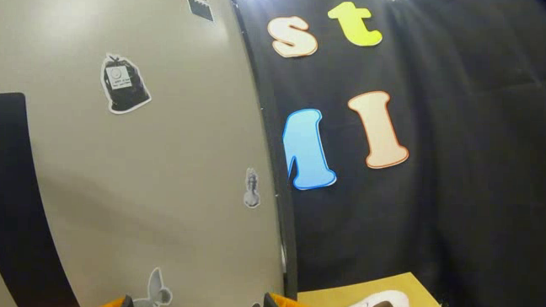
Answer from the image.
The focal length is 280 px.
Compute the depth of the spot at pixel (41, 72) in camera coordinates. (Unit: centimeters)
10 cm.
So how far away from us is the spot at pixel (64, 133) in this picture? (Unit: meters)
0.11 m.
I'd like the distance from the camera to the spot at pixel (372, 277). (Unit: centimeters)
80 cm.
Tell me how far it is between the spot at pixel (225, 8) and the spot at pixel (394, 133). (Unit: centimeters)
74 cm.
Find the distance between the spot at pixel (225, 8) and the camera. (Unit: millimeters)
312 mm.
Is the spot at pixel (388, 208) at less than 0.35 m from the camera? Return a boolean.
False
